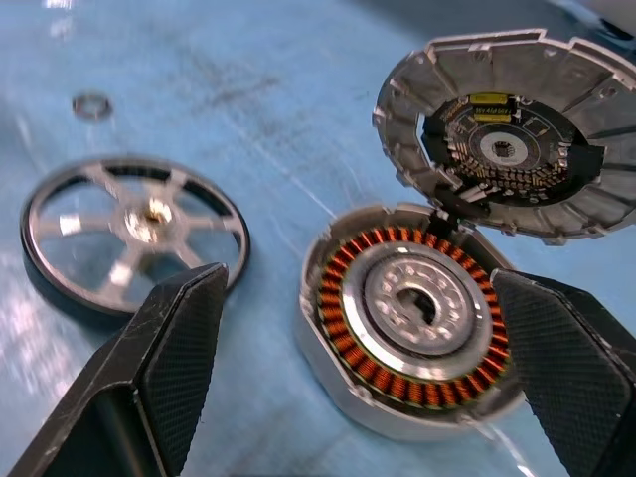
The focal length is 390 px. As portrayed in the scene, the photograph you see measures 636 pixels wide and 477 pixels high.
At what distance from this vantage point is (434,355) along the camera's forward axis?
5.56 inches

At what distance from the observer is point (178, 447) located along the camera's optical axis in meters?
0.070

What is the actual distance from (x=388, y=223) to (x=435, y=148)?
0.040m

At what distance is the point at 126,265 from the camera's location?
0.143m

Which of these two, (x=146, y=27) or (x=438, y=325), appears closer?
(x=438, y=325)

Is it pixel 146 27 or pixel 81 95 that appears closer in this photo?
pixel 81 95

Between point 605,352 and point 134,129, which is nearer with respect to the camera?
point 605,352

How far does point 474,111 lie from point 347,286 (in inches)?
3.04

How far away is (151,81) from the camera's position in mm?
254

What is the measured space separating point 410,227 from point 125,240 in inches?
4.77

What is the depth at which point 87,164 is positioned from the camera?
0.164 meters

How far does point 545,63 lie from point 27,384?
0.197m

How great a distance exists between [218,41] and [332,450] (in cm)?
28.9

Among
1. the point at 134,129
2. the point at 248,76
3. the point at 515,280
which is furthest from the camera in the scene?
the point at 248,76

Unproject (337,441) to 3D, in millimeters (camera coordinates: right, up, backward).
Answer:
(7, -74, -145)

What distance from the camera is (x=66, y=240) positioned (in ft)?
0.560

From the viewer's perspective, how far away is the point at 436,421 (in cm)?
13.3

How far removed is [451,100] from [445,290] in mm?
71

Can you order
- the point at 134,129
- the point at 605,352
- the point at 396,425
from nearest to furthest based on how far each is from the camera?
the point at 605,352 → the point at 396,425 → the point at 134,129

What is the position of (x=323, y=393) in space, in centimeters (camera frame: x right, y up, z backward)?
(0.3, -6.0, -15.5)

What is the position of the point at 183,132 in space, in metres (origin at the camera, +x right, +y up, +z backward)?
(-0.078, 0.064, -0.230)

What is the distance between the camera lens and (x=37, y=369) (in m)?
0.144

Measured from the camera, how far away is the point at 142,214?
0.158 metres
